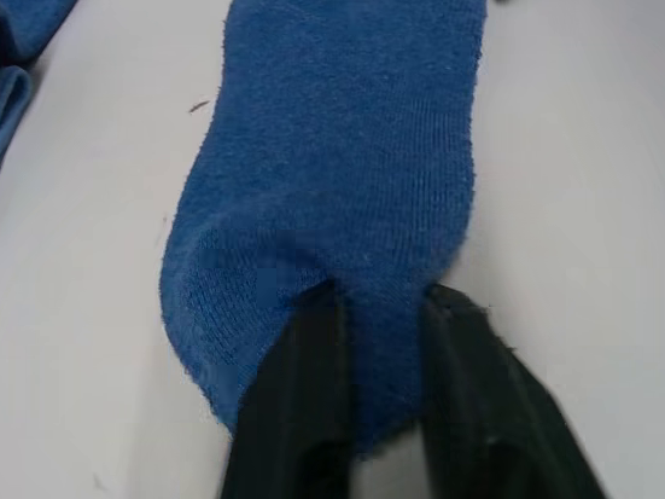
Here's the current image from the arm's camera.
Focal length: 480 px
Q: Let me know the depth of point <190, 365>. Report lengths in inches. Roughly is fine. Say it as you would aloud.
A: Four inches.
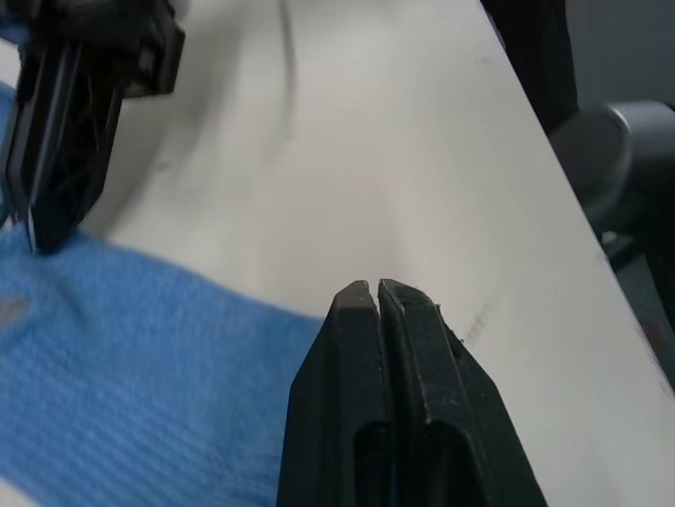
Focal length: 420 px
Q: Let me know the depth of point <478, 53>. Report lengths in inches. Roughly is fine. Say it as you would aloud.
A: Eight inches.
